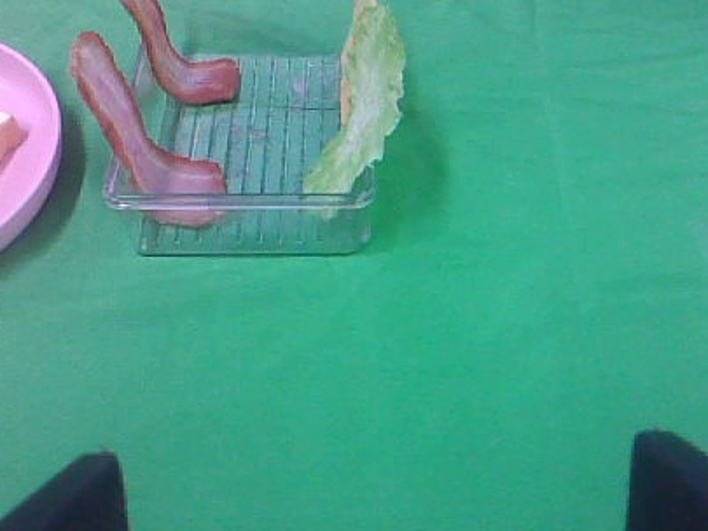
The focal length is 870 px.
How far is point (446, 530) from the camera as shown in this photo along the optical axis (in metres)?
0.360

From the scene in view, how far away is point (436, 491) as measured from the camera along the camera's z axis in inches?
14.61

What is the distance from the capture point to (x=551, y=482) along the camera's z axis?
37.4 cm

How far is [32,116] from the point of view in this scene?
20.07 inches

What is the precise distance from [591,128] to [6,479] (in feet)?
1.207

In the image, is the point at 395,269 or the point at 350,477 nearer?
the point at 350,477

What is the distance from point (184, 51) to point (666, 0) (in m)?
0.330

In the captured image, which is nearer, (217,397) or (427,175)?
(217,397)

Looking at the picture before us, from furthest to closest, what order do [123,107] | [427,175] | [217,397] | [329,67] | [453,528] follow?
1. [329,67]
2. [427,175]
3. [123,107]
4. [217,397]
5. [453,528]

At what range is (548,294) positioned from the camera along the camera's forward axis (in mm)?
441

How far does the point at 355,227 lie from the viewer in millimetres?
459

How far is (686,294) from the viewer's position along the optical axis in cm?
44.1

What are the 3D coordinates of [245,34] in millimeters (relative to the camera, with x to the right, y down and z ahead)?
(-71, -152, 576)

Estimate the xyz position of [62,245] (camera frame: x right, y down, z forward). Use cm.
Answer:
(-15.3, -1.0, 46.1)

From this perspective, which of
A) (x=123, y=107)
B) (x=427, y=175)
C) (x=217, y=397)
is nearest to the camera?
(x=217, y=397)

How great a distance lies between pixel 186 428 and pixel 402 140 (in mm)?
218

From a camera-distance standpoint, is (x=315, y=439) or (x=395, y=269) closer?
(x=315, y=439)

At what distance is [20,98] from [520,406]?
33.9 centimetres

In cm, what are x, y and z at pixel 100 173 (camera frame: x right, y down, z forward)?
(-14.2, -5.2, 49.5)

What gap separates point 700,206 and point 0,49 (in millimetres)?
412

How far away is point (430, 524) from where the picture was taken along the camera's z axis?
36.1cm

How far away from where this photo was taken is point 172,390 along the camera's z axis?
404mm

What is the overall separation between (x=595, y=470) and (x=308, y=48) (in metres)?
0.327
